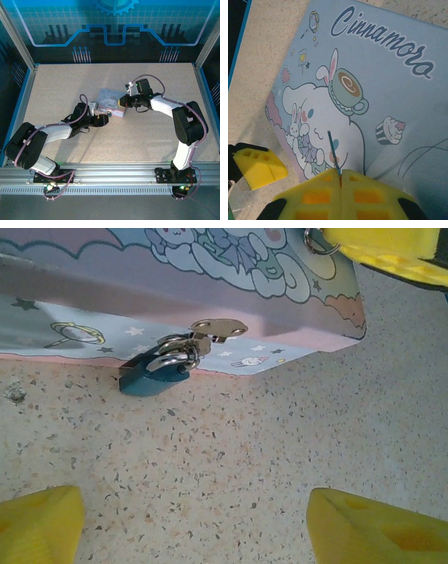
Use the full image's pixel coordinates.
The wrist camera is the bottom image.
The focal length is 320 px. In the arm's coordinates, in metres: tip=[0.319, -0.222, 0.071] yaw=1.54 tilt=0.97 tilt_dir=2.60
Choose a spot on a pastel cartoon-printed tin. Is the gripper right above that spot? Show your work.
Pastel cartoon-printed tin: pixel (92, 241)
Going straight down, the gripper lands at: (115, 500)
Offset right in the image ≈ -0.043 m
Offset up in the image ≈ 0.060 m
Image right, in the arm's axes = (cos(yaw), sin(yaw)) = (cos(1.54), sin(1.54)) = (0.031, 1.000)
Image up, in the arm's axes = (-sin(yaw), cos(yaw)) = (-1.000, 0.031)
Move = offset right * image right + offset up * image up = -0.043 * (0.031, 1.000) + 0.060 * (-1.000, 0.031) = (-0.061, -0.041) m
Target = tip + move = (0.319, -0.222) + (-0.061, -0.041) = (0.258, -0.263) m
Length of the move = sqrt((-0.061)^2 + (-0.041)^2) = 0.073 m
Lined up (within 0.02 m)? 0.073 >= 0.02, so no
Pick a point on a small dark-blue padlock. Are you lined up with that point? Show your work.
Small dark-blue padlock: pixel (152, 373)
Going straight down, the gripper lands at: (115, 500)
Offset right in the image ≈ 0.000 m
Offset up in the image ≈ 0.051 m
Image right, in the arm's axes = (cos(yaw), sin(yaw)) = (cos(1.54), sin(1.54)) = (0.031, 1.000)
Image up, in the arm's axes = (-sin(yaw), cos(yaw)) = (-1.000, 0.031)
Move = offset right * image right + offset up * image up = 0.000 * (0.031, 1.000) + 0.051 * (-1.000, 0.031) = (-0.051, 0.002) m
Target = tip + move = (0.319, -0.222) + (-0.051, 0.002) = (0.268, -0.220) m
Length of the move = sqrt((-0.051)^2 + 0.002^2) = 0.051 m
Lined up (within 0.02 m)? 0.051 >= 0.02, so no
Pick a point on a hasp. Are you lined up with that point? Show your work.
Hasp: pixel (212, 329)
Going straight down, the gripper lands at: (115, 500)
Offset right in the image ≈ 0.003 m
Offset up in the image ≈ 0.056 m
Image right, in the arm's axes = (cos(yaw), sin(yaw)) = (cos(1.54), sin(1.54)) = (0.031, 1.000)
Image up, in the arm's axes = (-sin(yaw), cos(yaw)) = (-1.000, 0.031)
Move = offset right * image right + offset up * image up = 0.003 * (0.031, 1.000) + 0.056 * (-1.000, 0.031) = (-0.056, 0.005) m
Target = tip + move = (0.319, -0.222) + (-0.056, 0.005) = (0.263, -0.217) m
Length of the move = sqrt((-0.056)^2 + 0.005^2) = 0.056 m
Lined up (within 0.02 m)? 0.056 >= 0.02, so no
